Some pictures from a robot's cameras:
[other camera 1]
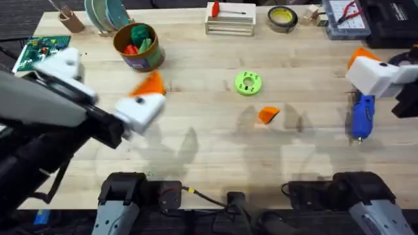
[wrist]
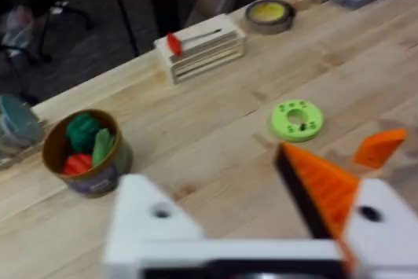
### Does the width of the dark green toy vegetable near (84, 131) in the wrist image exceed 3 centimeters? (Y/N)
Y.

